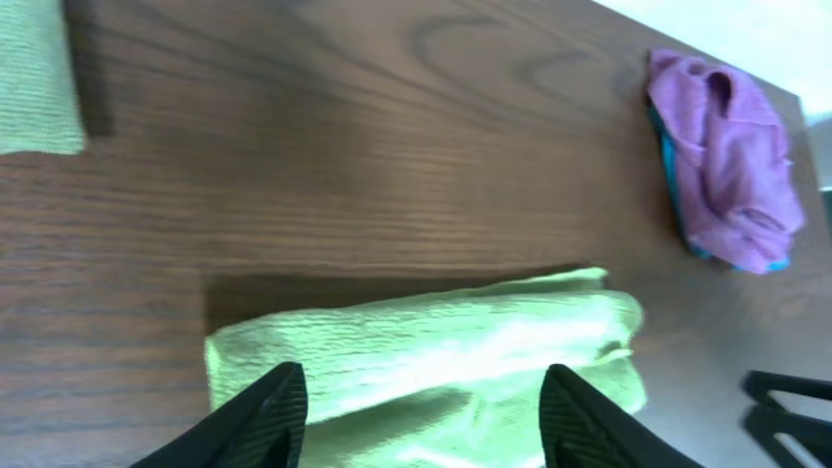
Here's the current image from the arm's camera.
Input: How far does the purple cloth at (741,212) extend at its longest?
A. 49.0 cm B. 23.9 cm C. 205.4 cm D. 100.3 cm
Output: B
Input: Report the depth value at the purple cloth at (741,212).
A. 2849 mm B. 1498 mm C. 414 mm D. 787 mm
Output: C
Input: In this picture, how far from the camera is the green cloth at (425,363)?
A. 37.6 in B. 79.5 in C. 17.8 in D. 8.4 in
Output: D
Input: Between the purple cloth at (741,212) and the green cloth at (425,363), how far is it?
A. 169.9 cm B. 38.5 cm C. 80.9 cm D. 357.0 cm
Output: B
